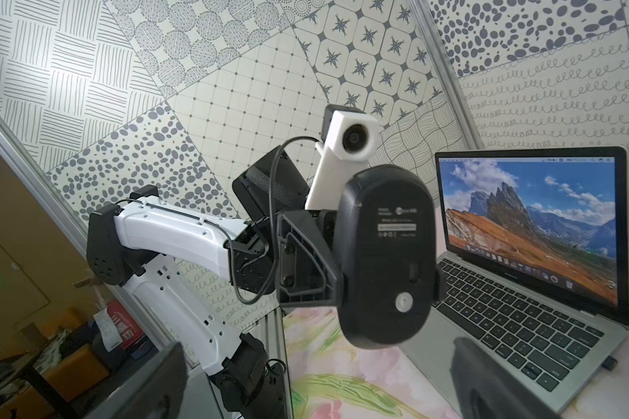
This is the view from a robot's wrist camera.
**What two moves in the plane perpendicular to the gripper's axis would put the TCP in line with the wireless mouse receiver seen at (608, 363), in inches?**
The alignment correction needed for the wireless mouse receiver seen at (608, 363) in the tool frame is 12.9 in to the right and 8.5 in down.

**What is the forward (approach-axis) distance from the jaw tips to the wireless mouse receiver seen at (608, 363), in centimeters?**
The wireless mouse receiver seen at (608, 363) is 14.7 cm ahead.

